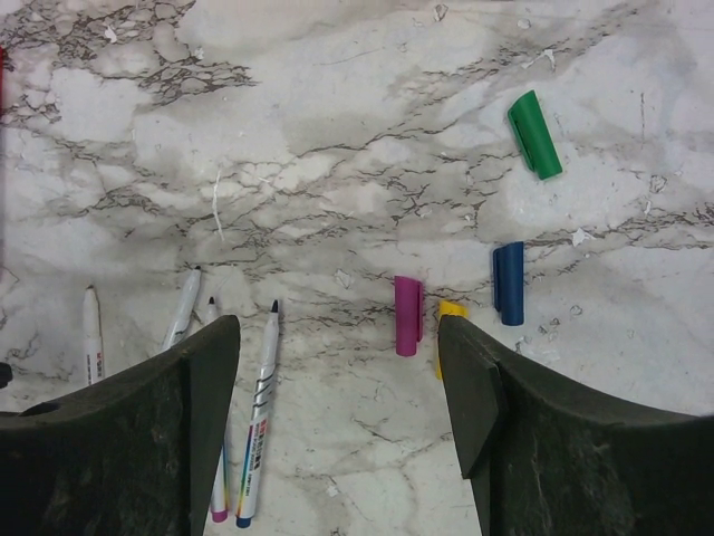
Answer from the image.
If this photo were flipped vertically, which side would the blue cap located at [509, 284] be on, right or left?
Answer: right
If the camera pans left, will the blue cap located at [509, 284] drift toward the middle of the frame?
Answer: no
